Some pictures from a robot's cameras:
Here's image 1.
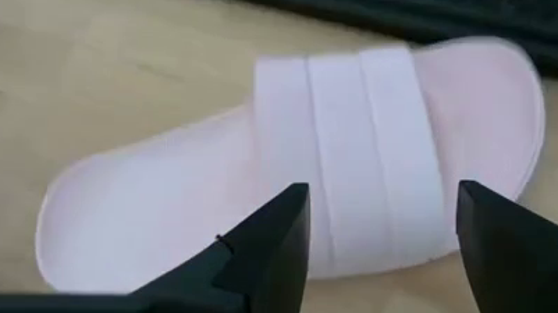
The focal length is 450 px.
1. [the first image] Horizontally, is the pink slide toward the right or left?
Right
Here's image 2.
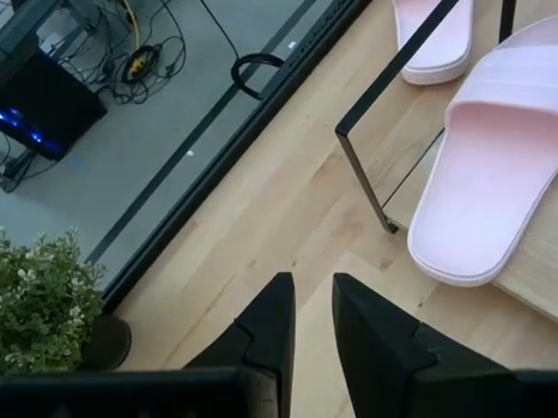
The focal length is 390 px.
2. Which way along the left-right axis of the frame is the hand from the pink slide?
Left
